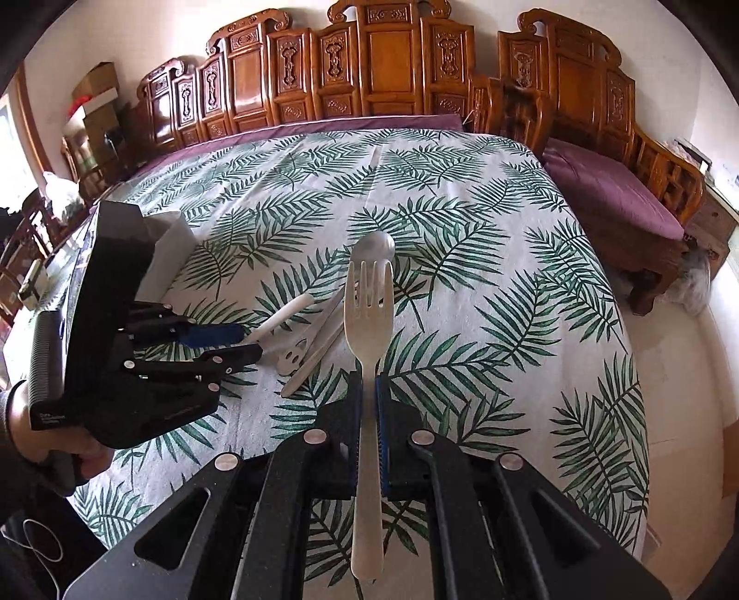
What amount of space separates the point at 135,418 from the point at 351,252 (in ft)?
0.755

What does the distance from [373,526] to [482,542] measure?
0.037m

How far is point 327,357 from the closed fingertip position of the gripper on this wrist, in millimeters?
93

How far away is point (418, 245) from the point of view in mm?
287

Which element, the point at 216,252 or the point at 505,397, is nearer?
the point at 505,397

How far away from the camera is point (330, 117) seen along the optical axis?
1061mm

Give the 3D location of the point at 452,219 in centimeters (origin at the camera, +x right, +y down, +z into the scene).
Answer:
(9.9, -10.8, 31.0)

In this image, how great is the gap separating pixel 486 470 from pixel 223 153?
81.0cm

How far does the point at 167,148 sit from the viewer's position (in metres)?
1.256

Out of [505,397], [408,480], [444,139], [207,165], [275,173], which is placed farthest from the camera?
[207,165]

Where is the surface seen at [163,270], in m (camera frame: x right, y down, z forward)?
(-0.243, -0.049, 0.274)

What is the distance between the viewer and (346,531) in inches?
5.40

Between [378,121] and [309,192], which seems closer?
[309,192]

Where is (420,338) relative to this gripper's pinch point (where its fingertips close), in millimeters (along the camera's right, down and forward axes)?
(40, -16, 90)

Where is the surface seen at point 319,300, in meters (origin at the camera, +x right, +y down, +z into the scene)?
(-0.043, -0.010, 0.252)

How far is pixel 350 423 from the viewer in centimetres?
8.8

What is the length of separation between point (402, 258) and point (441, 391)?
13.9cm

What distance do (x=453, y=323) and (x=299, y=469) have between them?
0.185 meters

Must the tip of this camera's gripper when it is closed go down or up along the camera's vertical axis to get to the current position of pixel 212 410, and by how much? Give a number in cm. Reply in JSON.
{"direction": "down", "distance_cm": 1.9}

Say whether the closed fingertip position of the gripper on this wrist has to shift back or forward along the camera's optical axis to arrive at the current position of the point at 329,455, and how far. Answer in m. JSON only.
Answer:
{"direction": "back", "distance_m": 0.054}

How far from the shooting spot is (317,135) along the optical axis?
1.818 feet

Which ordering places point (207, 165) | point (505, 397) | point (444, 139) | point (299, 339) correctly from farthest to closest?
point (207, 165)
point (444, 139)
point (299, 339)
point (505, 397)

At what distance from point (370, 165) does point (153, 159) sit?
1832mm

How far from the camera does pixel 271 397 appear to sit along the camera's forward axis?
0.650 ft

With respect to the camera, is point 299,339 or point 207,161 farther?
point 207,161

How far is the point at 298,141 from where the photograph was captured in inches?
21.25

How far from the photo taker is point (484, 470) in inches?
2.64
